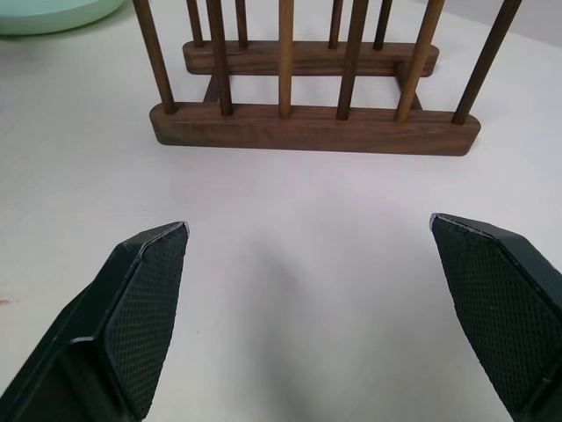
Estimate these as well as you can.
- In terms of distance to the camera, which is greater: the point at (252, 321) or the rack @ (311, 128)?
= rack @ (311, 128)
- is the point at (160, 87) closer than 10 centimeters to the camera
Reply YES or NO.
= NO.
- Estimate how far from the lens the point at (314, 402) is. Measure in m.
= 0.130
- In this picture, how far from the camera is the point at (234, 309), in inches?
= 6.1
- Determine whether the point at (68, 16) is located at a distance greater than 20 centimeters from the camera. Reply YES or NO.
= YES.
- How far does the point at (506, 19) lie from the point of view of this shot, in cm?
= 17.6
